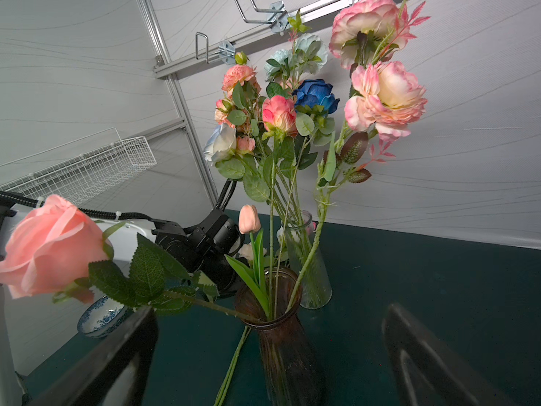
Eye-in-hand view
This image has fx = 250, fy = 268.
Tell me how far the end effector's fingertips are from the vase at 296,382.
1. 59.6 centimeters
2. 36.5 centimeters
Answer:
2
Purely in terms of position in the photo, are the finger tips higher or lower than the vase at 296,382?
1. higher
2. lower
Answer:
1
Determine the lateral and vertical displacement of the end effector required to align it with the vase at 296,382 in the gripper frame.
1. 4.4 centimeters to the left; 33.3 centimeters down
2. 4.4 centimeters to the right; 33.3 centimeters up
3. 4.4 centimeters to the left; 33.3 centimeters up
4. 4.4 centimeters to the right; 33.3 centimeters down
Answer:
4
